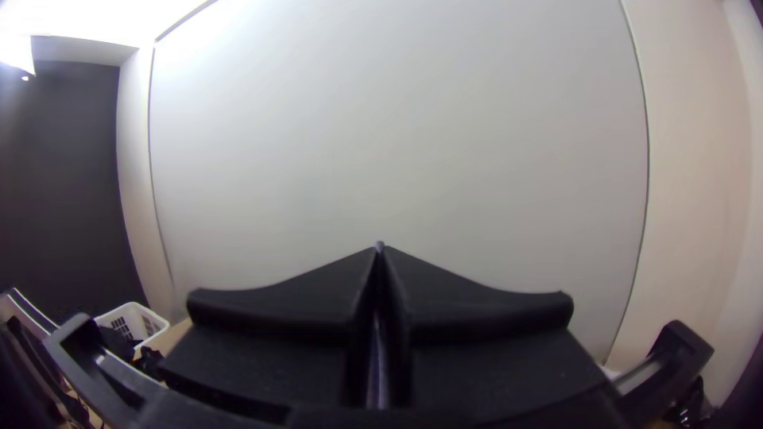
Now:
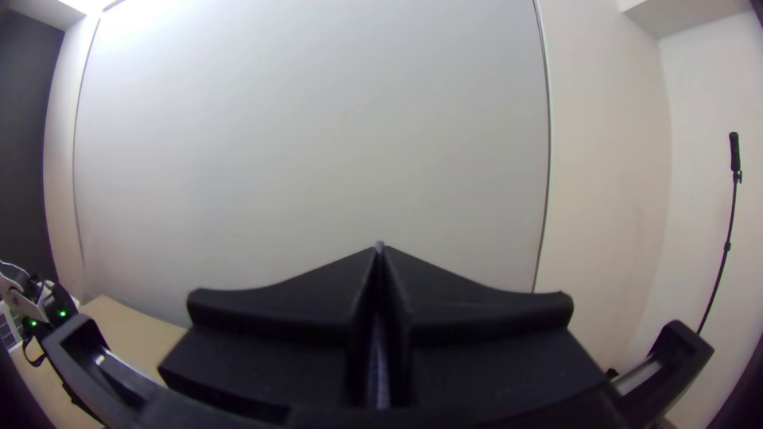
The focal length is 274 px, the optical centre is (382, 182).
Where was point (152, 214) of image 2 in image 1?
[244, 234]
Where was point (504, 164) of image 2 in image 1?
[607, 163]
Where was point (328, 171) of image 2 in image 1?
[432, 183]
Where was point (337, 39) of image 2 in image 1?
[422, 39]
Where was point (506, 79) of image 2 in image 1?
[602, 68]
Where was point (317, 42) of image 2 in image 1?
[401, 45]
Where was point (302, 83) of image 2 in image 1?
[393, 90]
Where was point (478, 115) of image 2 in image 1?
[580, 111]
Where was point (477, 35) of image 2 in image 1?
[566, 21]
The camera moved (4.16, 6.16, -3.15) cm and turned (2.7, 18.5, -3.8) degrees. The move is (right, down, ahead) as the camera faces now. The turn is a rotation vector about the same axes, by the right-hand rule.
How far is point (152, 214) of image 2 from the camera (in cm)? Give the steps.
In image 1: (244, 234)
Lens distortion: too large to triangulate
Depth ≈ 64.0 cm
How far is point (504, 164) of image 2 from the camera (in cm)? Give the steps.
In image 1: (607, 163)
Lens distortion: too large to triangulate
Depth ≈ 71.1 cm
